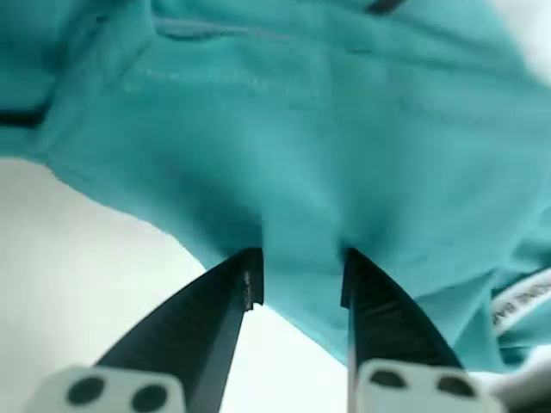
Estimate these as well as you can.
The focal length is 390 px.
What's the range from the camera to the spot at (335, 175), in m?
0.126 metres.
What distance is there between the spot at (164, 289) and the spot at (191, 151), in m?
0.066 metres.
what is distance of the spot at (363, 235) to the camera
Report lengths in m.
0.133 metres.
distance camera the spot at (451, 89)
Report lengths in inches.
4.4 inches.
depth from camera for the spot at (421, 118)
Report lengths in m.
0.115 metres.
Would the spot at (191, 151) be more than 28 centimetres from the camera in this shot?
No.
